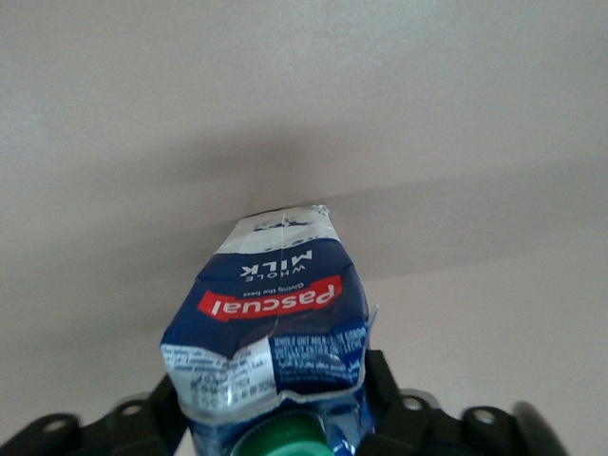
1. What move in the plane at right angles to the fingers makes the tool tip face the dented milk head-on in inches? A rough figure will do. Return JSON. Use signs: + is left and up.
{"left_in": 0, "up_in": 1}
